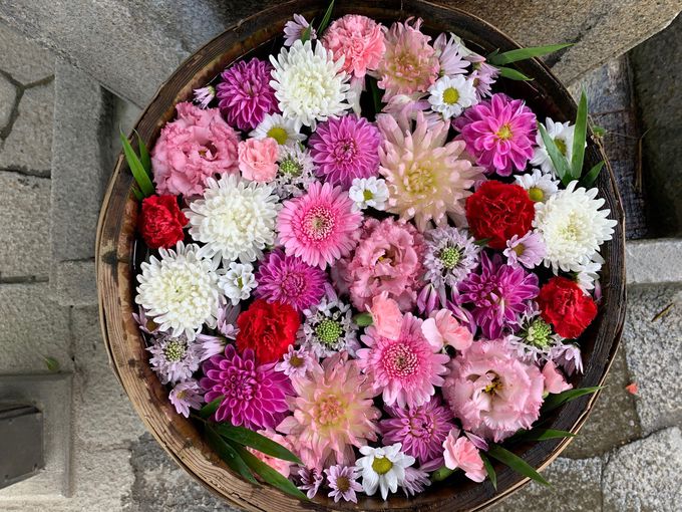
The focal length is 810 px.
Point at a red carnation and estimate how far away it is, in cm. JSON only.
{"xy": [499, 213], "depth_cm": 67.3}
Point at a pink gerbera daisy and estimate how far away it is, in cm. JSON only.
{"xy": [403, 364], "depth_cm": 69.2}
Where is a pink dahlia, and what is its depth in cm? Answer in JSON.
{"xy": [331, 413], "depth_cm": 69.6}
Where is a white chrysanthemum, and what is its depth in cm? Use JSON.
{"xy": [180, 290], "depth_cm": 68.8}
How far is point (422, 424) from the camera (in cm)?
70.8
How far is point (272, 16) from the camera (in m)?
0.74
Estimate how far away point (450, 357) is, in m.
0.72
